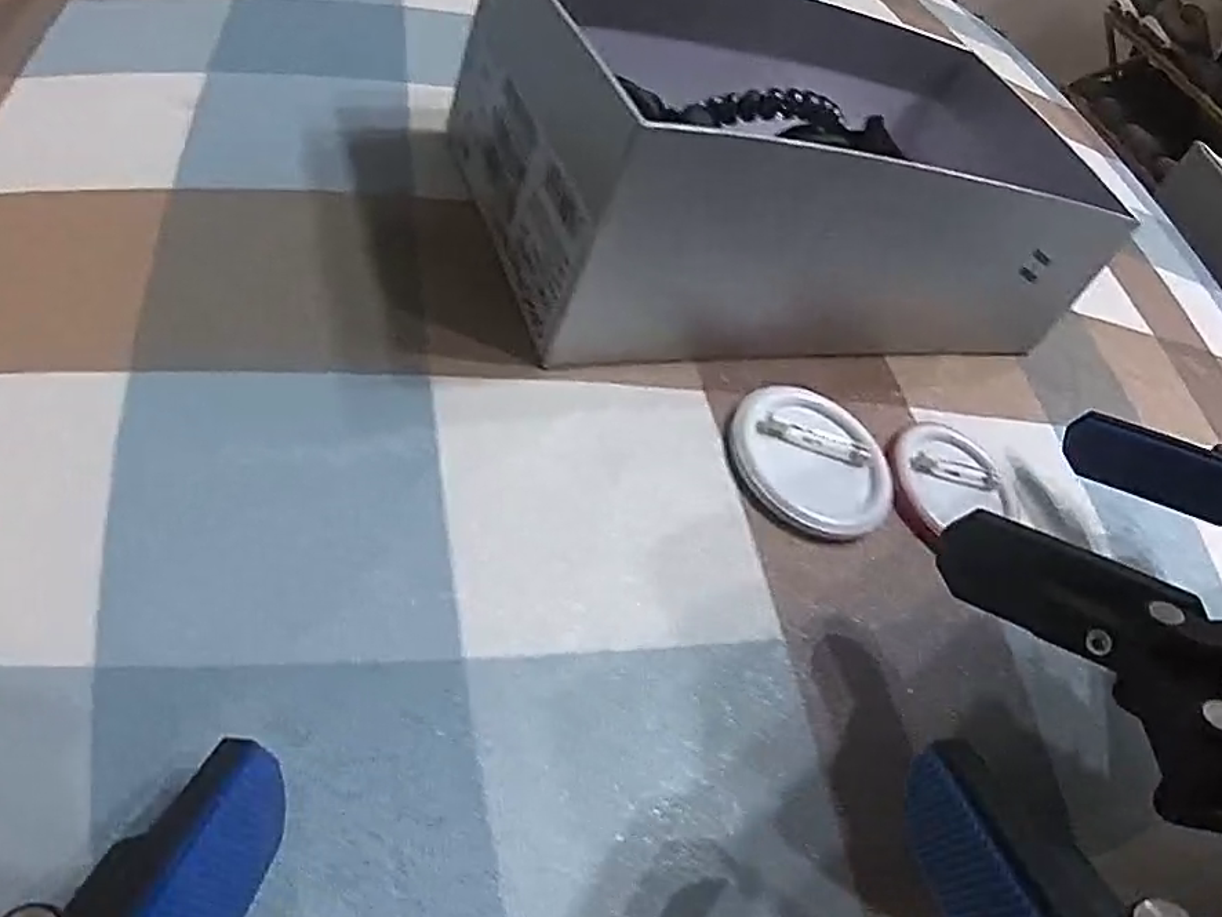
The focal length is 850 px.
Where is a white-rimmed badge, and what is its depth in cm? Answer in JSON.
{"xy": [806, 464], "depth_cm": 18.9}
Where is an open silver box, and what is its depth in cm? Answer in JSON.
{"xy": [813, 262], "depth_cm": 18.1}
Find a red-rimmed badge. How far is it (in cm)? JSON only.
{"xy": [950, 468], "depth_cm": 20.5}
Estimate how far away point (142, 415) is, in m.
0.146
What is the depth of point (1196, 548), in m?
0.237
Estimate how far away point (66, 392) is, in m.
0.143
